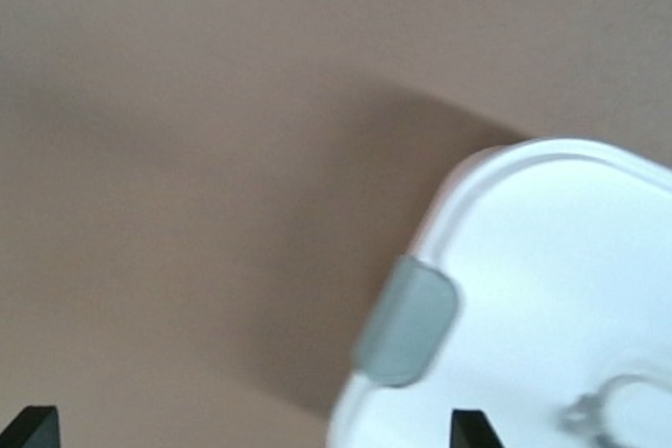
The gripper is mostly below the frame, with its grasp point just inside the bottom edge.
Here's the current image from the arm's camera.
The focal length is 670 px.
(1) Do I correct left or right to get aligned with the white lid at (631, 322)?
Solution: right
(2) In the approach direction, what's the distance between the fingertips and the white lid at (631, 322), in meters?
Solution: 0.155 m
